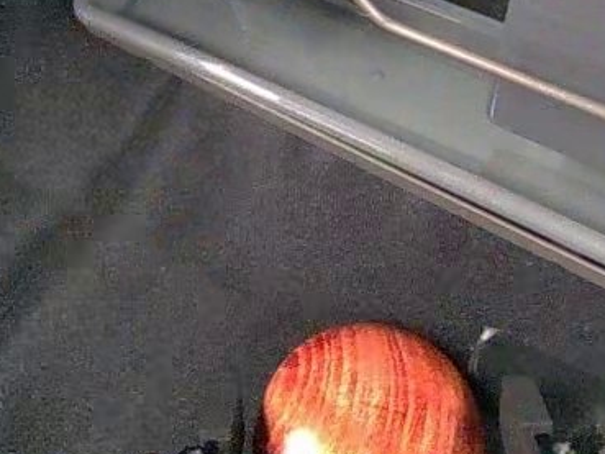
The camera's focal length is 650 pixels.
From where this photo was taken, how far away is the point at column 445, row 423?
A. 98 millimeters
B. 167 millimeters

B. 167 millimeters

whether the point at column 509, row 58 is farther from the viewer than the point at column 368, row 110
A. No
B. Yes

A. No

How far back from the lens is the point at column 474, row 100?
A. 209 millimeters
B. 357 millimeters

A. 209 millimeters

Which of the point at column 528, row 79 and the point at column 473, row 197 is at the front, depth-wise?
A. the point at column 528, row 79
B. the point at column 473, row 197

A. the point at column 528, row 79

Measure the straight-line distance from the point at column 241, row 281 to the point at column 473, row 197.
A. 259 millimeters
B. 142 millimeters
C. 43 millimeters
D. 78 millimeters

D. 78 millimeters

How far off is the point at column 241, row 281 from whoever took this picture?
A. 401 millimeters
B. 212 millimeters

B. 212 millimeters

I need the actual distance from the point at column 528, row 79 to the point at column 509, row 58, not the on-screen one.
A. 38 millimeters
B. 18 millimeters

B. 18 millimeters

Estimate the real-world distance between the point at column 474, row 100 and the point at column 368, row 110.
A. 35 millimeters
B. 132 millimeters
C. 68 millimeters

A. 35 millimeters

